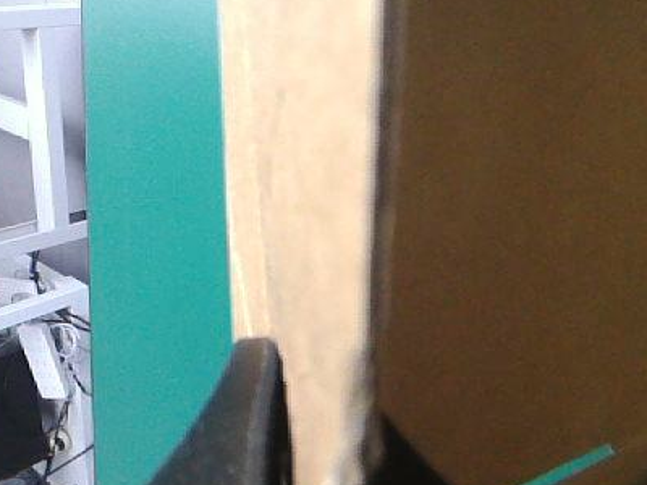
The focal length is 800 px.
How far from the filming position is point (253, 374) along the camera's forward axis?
0.337ft

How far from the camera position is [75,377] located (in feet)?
8.921

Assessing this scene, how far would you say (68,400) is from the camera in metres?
2.724

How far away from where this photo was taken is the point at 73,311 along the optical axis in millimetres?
2780

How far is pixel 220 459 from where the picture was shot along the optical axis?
0.084 metres

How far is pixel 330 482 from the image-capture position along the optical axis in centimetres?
8.2
